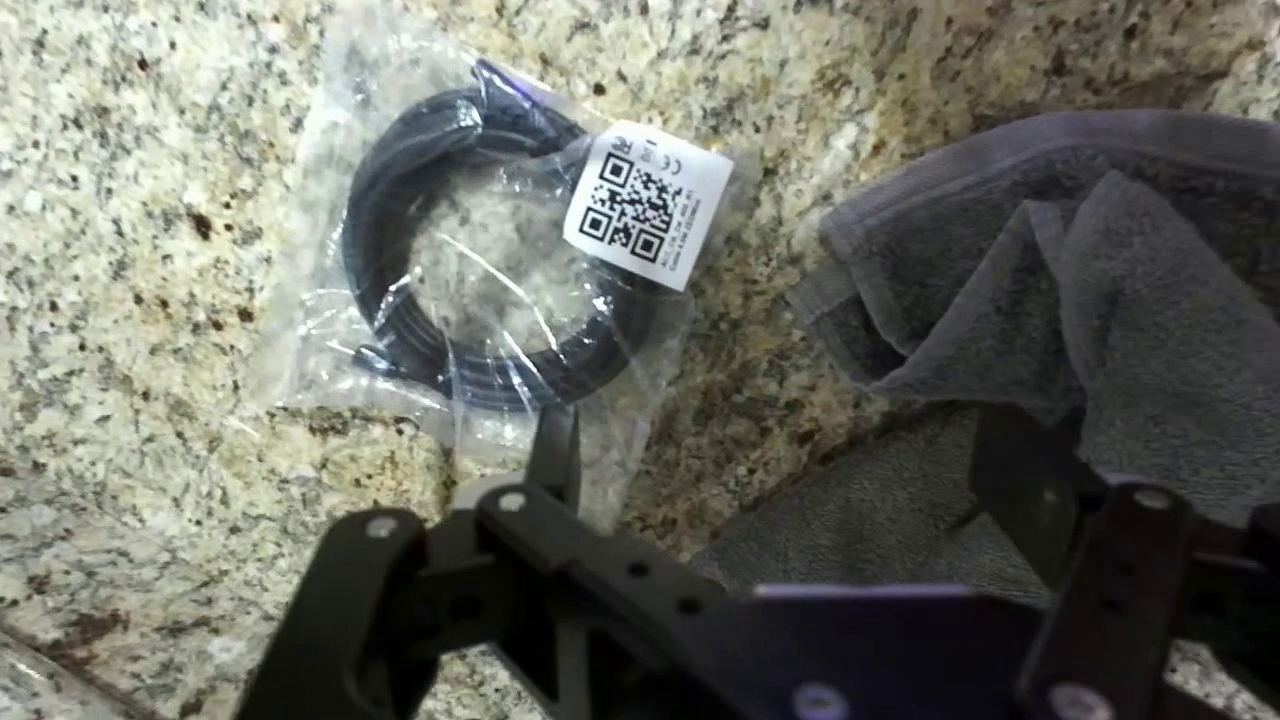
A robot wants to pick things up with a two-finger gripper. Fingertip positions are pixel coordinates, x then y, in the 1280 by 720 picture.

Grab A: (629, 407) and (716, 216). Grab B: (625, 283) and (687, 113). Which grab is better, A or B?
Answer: B

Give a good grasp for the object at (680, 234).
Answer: [[611, 292], [695, 99]]

